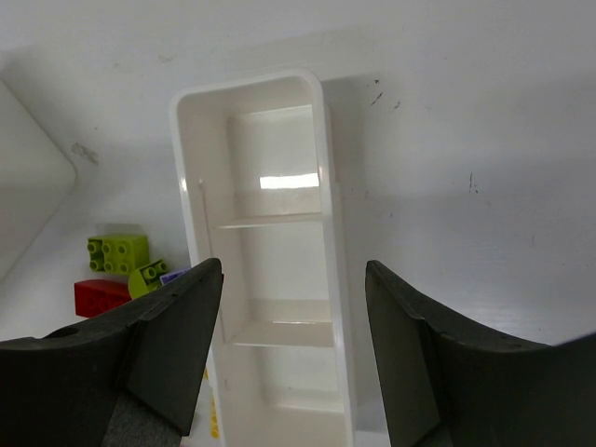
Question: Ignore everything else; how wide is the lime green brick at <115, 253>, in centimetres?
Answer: around 3.4 cm

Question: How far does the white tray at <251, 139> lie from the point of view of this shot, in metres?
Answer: around 0.276 m

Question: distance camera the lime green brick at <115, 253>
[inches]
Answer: around 12.2 in

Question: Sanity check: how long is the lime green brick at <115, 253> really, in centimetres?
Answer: around 5.1 cm

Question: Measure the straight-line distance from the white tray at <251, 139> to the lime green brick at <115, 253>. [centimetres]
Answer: around 15.6 cm

